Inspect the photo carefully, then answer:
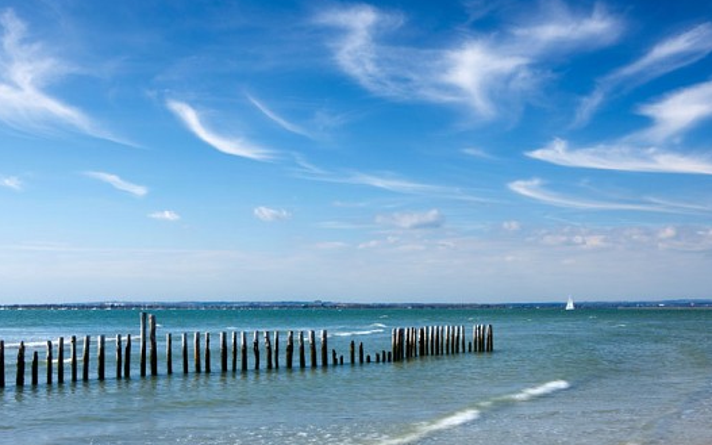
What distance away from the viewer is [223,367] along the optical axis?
29.6m

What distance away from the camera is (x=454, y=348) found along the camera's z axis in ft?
134

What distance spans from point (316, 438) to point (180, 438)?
2.82m

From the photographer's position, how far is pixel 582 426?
1679 centimetres

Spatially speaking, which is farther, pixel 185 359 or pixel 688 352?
pixel 688 352

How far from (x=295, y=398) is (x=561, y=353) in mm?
23837

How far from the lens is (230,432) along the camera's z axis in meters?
16.6

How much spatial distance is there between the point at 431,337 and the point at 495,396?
55.2 feet

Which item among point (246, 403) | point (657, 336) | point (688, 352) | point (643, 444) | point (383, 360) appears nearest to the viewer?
point (643, 444)

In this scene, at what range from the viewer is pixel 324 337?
32129mm

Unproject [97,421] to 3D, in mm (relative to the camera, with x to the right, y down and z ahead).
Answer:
(-6137, 4730, 18372)

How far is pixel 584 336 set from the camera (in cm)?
6586

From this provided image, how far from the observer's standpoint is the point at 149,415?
1917 cm

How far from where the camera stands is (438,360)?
35.9 meters

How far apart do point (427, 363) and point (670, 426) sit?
1789 centimetres

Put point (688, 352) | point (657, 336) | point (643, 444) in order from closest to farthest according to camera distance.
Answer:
1. point (643, 444)
2. point (688, 352)
3. point (657, 336)

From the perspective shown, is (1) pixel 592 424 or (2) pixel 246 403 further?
(2) pixel 246 403

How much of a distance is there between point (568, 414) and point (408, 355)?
18.0 meters

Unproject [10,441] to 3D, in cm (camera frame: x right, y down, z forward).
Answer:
(-705, 447, 1576)

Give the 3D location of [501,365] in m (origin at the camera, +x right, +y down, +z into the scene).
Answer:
(6.38, 6.26, 33.50)

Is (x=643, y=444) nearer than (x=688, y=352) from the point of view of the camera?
Yes

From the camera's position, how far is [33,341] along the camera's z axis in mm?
55169

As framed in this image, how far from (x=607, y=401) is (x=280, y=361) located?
19.3 metres
